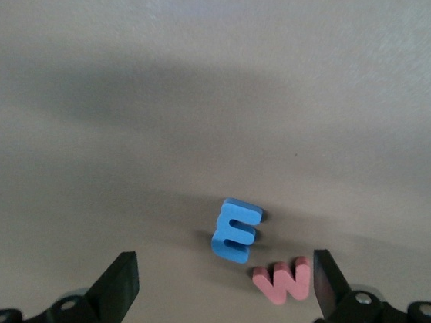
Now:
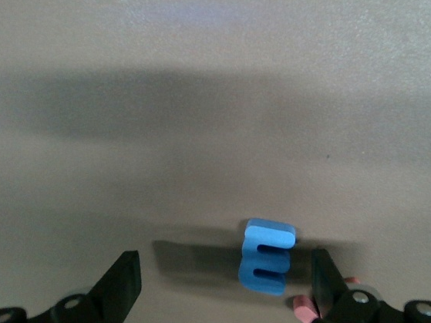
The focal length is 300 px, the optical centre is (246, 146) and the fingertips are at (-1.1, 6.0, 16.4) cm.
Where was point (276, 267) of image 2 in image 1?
[243, 240]
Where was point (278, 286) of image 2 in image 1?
[243, 256]
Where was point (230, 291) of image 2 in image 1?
[202, 255]
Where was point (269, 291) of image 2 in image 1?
[235, 259]
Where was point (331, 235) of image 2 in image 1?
[292, 218]
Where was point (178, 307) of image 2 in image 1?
[155, 263]
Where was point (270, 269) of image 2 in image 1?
[237, 240]
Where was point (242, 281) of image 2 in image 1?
[213, 248]
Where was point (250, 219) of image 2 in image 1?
[226, 198]
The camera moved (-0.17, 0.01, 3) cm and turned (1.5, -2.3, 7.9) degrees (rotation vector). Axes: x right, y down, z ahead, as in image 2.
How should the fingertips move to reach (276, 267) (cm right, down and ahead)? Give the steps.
Same point in image 1: (243, 240)
Lens distortion: small, but the point shifts too little to triangulate reliably
Depth by eye ~ 14.4 cm
Right of the camera = (x - centre x) * depth / focal length = (276 - 246) * 14.4 / 300 = 1.4 cm
Down from the camera = (y - centre y) * depth / focal length = (267 - 146) * 14.4 / 300 = 5.8 cm
Offset = (right, down, depth) - fingertips = (1.4, 5.8, 14.4) - (-1.1, 6.0, 16.4) = (2.5, -0.2, -2.0) cm
Is that point where the fingertips would close? maybe
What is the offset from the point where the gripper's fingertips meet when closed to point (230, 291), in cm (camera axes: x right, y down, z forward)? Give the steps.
Same point in image 1: (202, 255)
Lens distortion: small
With the camera's turn undone = (202, 255) rotated by (-1.5, 2.3, -7.9) degrees = (230, 268)
Shift in y = 268 - 291 = -23 px
Pixels from centre = 268 - 146 = 122 px
Depth = (focal length * move down - pixels from centre * move ahead) / shift = (300 * 0.01 - 122 * 3) / (-23) = (3 - 366) / (-23) = -363 / (-23) = 15.8 cm
Right of the camera = (x - centre x) * depth / focal length = (230 - 246) * 15.8 / 300 = -0.8 cm
Down from the camera = (y - centre y) * depth / focal length = (291 - 146) * 15.8 / 300 = 7.6 cm
Offset = (right, down, depth) - fingertips = (-0.8, 7.6, 15.8) - (-1.1, 6.0, 16.4) = (0.3, 1.6, -0.6) cm
Is that point where the fingertips would close? maybe
